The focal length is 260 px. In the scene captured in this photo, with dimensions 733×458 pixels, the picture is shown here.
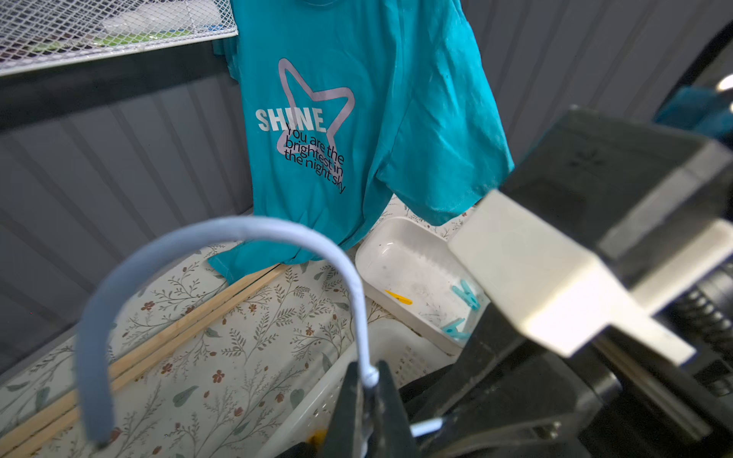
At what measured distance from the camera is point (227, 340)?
1.376 ft

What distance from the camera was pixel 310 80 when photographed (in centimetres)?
36.3

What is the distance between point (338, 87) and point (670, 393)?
0.373 meters

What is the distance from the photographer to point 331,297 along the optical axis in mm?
482

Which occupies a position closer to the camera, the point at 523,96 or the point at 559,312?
the point at 559,312

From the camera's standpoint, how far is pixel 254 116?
44.1 centimetres

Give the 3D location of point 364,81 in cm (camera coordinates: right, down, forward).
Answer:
(-0.3, -17.1, 32.0)

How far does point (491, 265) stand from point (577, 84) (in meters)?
0.603

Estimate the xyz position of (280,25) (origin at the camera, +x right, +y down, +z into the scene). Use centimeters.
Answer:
(-11.4, -25.2, 34.0)

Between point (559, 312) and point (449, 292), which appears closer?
point (559, 312)

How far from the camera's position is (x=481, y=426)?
109mm

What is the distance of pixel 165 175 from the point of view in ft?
1.537

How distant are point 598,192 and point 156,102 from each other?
558 millimetres

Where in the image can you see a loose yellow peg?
(399,297)

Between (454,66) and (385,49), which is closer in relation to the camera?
(454,66)

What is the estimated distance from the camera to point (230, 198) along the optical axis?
603 millimetres

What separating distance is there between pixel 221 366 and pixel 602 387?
1.486ft

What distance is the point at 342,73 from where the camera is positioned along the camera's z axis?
1.087 ft
